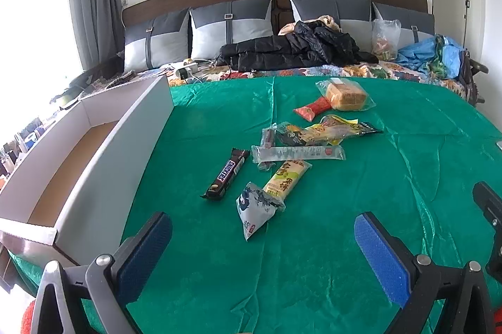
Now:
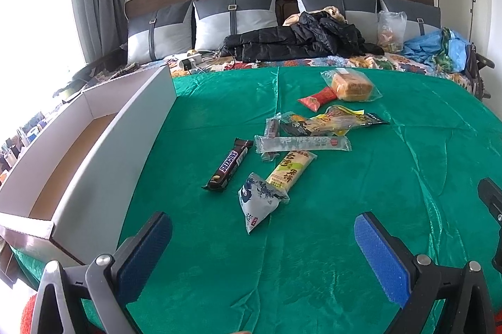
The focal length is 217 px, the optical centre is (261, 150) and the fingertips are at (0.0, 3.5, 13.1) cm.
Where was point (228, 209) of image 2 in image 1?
[227, 217]
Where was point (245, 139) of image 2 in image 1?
[242, 149]
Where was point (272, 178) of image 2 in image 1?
[269, 187]
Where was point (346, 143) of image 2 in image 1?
[341, 152]
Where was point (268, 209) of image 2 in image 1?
[265, 217]
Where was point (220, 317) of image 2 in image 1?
[220, 321]
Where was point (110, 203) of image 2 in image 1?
[111, 211]
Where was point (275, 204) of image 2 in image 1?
[272, 212]
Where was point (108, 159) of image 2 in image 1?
[109, 168]
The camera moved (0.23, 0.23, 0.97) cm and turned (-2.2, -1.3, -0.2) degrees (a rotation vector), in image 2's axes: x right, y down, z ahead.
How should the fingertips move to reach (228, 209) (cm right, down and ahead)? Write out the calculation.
Same point in image 1: (227, 217)
Lens distortion: small
Corrected for the turn = (227, 217) rotated by (2.2, 1.3, 0.2) degrees = (232, 208)
Parallax in x = 232 − 228 = 4 px, too small to triangulate
Depth by eye ≈ 26.2 cm
Right of the camera ≈ -4.1 cm
Down from the camera ≈ 7.3 cm
Offset = (right, down, depth) − fingertips = (-4.1, 7.3, 26.2) − (0.0, 3.5, 13.1) = (-4.1, 3.8, 13.1) cm
If I closed now, would that point be between the fingertips? no
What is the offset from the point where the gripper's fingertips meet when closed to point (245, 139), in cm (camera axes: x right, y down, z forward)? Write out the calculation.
Same point in image 1: (242, 149)
Lens distortion: small
Corrected for the turn = (242, 149) rotated by (2.2, 1.3, 0.2) degrees = (247, 141)
Parallax in x = 247 − 245 = 2 px, too small to triangulate
Depth by eye ≈ 34.7 cm
Right of the camera ≈ -2.7 cm
Down from the camera ≈ -1.7 cm
Offset = (right, down, depth) − fingertips = (-2.7, -1.7, 34.7) − (0.0, 3.5, 13.1) = (-2.7, -5.2, 21.6) cm
If I closed now, would that point be between the fingertips? no
